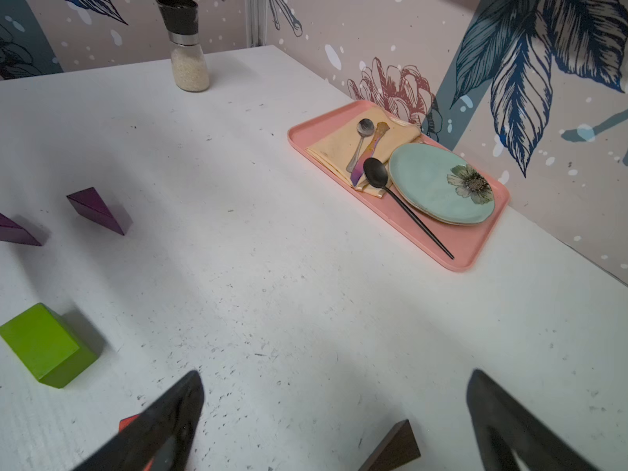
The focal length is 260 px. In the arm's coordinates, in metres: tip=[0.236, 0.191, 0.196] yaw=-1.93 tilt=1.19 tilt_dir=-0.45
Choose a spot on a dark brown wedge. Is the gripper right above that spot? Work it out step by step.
Dark brown wedge: pixel (393, 446)
Going straight down, the gripper lands at: (289, 439)
Gap right in the image ~ 0.085 m
Gap up in the image ~ -0.004 m
Image right, in the arm's axes = (cos(yaw), sin(yaw)) = (cos(-1.93), sin(-1.93)) = (-0.352, -0.936)
Image up, in the arm's axes = (-sin(yaw), cos(yaw)) = (0.936, -0.352)
Move = gap right * image right + gap up * image up = 0.085 * (-0.352, -0.936) + (-0.004) * (0.936, -0.352) = (-0.034, -0.078) m
Goal = tip + move = (0.236, 0.191) + (-0.034, -0.078) = (0.202, 0.113) m
Length of the move = sqrt((-0.034)**2 + (-0.078)**2) = 0.085 m
Lined up (within 0.02 m)? 0.085 >= 0.02, so no
